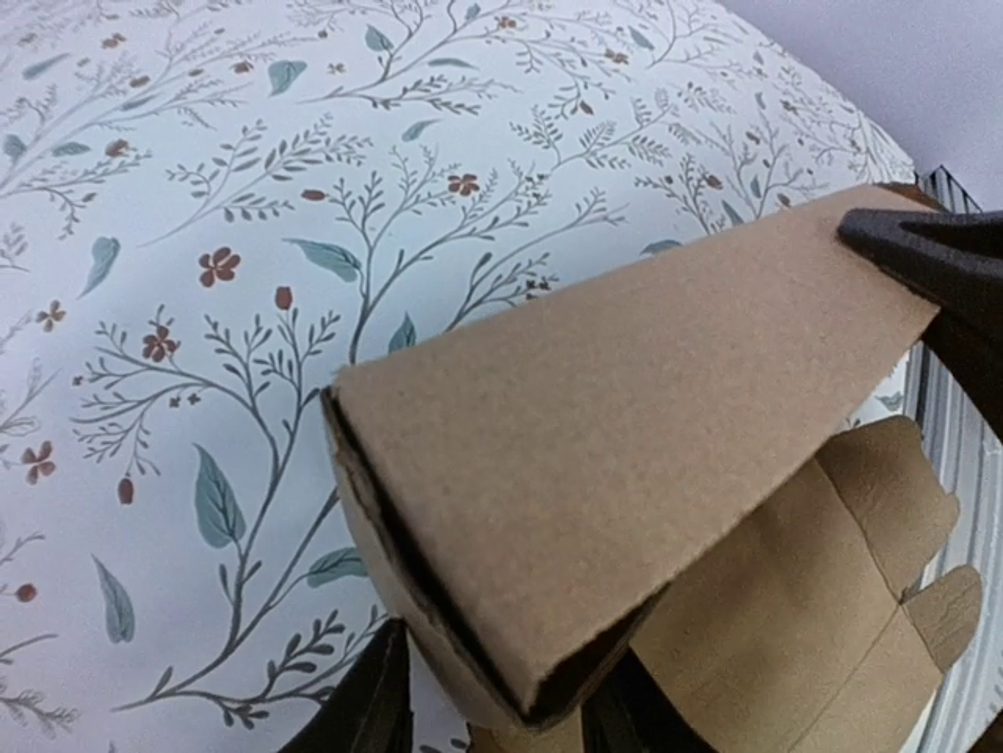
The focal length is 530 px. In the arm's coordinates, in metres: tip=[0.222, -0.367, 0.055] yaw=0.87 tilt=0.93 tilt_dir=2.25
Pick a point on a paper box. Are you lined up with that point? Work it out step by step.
Paper box: at (541, 461)
Where the gripper would land if it went straight down: (450, 637)
Error right in the picture ~ -0.007 m (measured in the arm's xy plane; from this camera angle, the point appears right of the landing spot)
Error up in the picture ~ 0.023 m
Picture right, in the arm's axes = (cos(yaw), sin(yaw)) = (cos(0.87), sin(0.87)) = (0.645, 0.764)
Picture up, in the arm's axes = (-sin(yaw), cos(yaw)) = (-0.764, 0.645)
Move = error right * picture right + error up * picture up = -0.007 * (0.645, 0.764) + 0.023 * (-0.764, 0.645) = (-0.022, 0.009) m
New position = tip + move = (0.222, -0.367) + (-0.022, 0.009) = (0.200, -0.358) m
Length of the move = sqrt((-0.022)**2 + 0.009**2) = 0.024 m
Lined up (within 0.02 m)? 0.024 >= 0.02, so no
